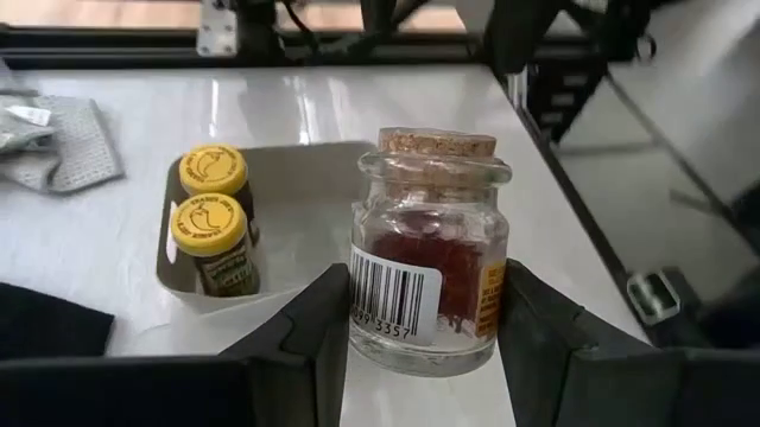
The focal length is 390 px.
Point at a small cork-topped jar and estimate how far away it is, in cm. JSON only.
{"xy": [431, 227], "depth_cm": 8.3}
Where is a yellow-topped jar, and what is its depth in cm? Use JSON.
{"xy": [209, 230], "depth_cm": 26.1}
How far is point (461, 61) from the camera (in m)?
0.639
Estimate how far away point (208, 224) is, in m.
0.264
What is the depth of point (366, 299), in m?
0.090
